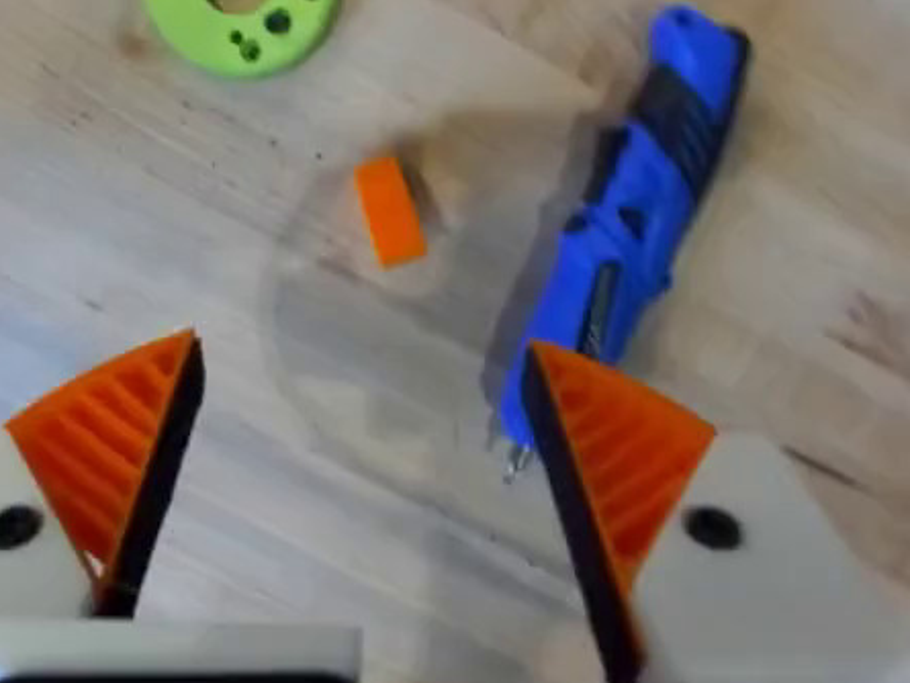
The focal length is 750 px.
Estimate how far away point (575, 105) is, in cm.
36.2
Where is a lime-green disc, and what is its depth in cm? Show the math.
Position in the image: (244, 46)
Endpoints: (162, 35), (324, 35)
Size in pixels = 324 − 162 = 162 px
Real size ≈ 7.5 cm
Depth = focal length × real size ÷ size in pixels = 750 × 7.5 ÷ 162 = 34.7 cm
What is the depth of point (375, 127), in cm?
36.8
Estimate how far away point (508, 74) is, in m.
0.360
